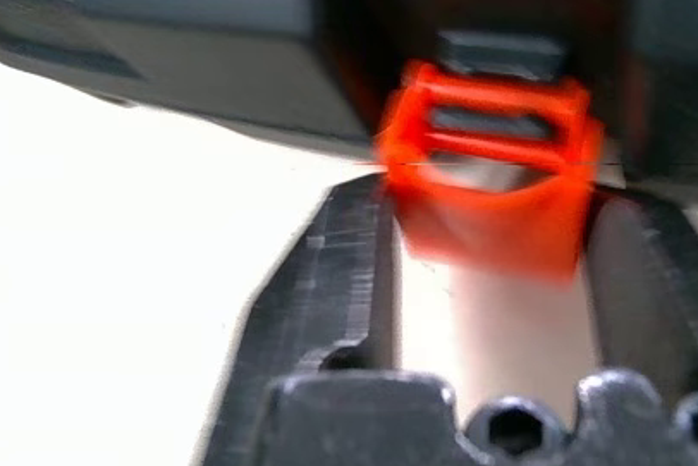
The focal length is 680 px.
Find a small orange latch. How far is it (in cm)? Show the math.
Location: (526, 229)
Opposite edges: (378, 154), (591, 182)
Size in pixels = sqrt((591 - 378)^2 + (182 - 154)^2) = 215 px
Physical size ≈ 2.6 cm
Distance = focal length * physical size / size in pixels = 680 * 2.6 / 215 = 8.2 cm
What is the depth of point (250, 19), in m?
0.071
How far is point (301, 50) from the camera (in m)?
0.074
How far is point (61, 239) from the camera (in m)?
0.141
